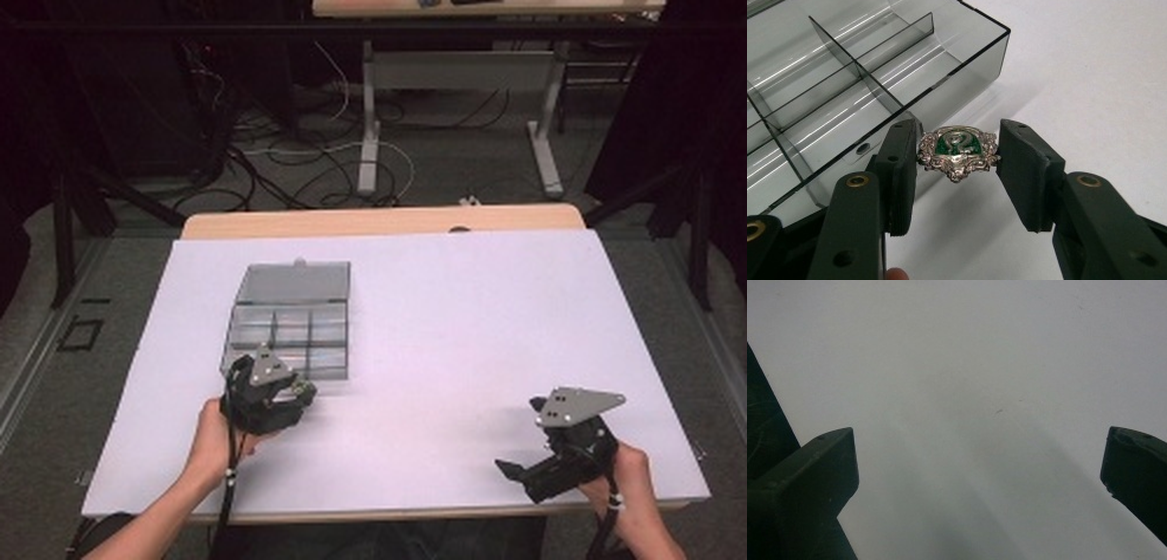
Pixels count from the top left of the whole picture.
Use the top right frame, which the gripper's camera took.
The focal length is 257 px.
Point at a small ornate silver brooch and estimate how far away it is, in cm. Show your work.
Location: (959, 153)
Endpoints: (918, 154), (997, 154)
Span in pixels = 997 - 918 = 79 px
True span: about 3.0 cm
Distance = focal length * true span / span in pixels = 257 * 3.0 / 79 = 9.8 cm
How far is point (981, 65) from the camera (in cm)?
12.7
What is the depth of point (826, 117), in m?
0.158
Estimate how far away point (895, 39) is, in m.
0.161
